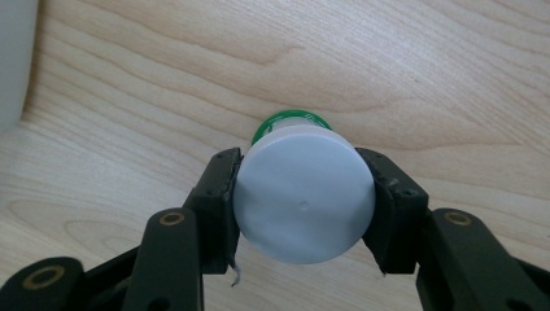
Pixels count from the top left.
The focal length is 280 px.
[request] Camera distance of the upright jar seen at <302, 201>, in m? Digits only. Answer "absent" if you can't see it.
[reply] 0.077
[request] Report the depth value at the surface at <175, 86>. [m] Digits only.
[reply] 0.126
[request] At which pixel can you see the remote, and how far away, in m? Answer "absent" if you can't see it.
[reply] absent
